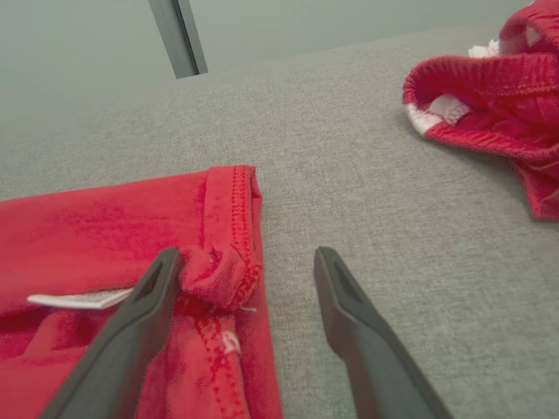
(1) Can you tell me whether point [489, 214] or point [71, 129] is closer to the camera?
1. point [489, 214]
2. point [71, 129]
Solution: 1
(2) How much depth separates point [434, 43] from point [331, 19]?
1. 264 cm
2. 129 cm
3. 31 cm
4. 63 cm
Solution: 3
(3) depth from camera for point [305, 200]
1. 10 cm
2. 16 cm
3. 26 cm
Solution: 2
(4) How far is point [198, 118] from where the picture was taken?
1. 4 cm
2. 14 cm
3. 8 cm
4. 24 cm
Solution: 4
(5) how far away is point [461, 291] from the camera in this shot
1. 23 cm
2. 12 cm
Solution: 2
